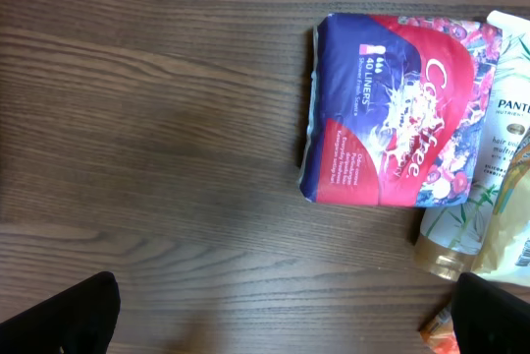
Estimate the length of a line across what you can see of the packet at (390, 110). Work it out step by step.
Physical size ≈ 12.0 cm
Edges: (311, 103), (483, 120)
Apparent size = √((483 − 311)² + (120 − 103)²) = 173 px
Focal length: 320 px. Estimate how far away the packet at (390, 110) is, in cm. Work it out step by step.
Depth = focal length × physical size / apparent size = 320 × 12.0 / 173 = 22.2 cm
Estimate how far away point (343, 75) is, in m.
0.212
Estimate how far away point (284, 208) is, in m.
0.294
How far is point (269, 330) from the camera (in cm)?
32.7
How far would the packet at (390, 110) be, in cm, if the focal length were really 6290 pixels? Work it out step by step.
Depth = focal length × physical size / apparent size = 6290 × 12.0 / 173 = 436.3 cm
